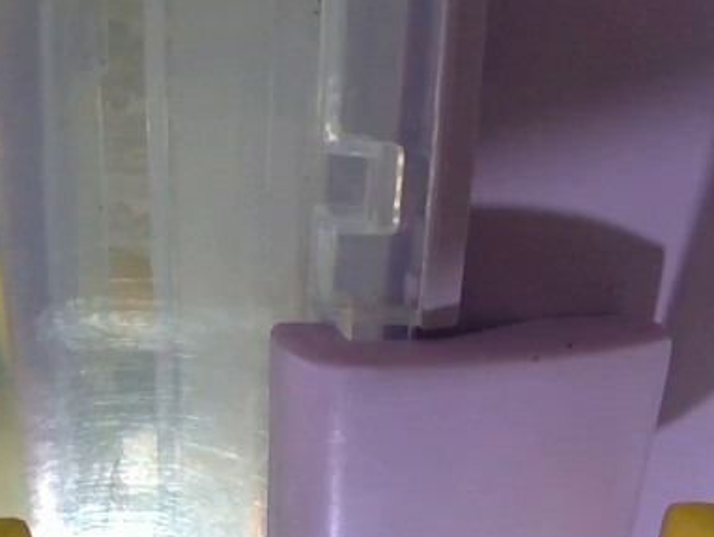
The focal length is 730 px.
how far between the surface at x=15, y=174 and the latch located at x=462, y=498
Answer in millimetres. Approx. 67 mm
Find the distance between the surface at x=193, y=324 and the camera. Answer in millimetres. Approx. 96 mm
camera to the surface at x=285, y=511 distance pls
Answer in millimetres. Approx. 89 mm
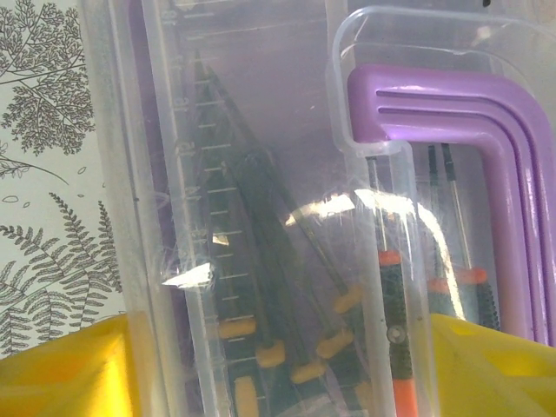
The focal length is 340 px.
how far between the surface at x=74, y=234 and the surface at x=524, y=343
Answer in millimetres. Approx. 216 mm
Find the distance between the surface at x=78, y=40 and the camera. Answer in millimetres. Approx. 194 mm
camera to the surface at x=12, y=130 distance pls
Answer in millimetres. Approx. 193 mm
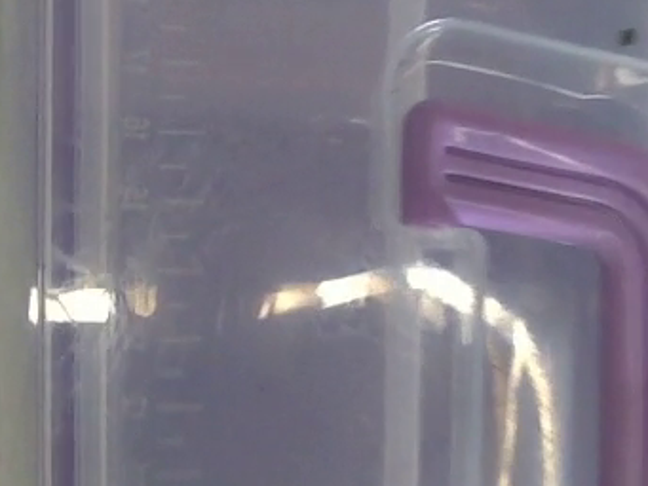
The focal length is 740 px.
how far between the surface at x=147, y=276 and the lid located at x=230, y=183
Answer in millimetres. Approx. 39 mm
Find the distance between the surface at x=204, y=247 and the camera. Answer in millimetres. Approx. 230 mm
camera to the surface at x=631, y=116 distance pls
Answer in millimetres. Approx. 256 mm
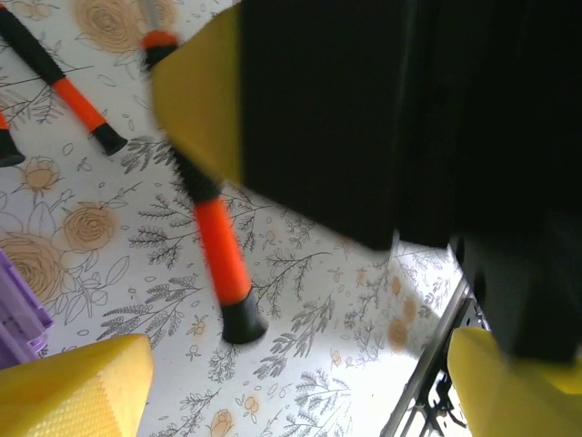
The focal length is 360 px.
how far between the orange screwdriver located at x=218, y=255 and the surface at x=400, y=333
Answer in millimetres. Approx. 362 mm
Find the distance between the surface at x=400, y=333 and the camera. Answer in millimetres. Approx. 410 mm
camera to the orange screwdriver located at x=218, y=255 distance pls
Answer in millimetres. Approx. 102 mm
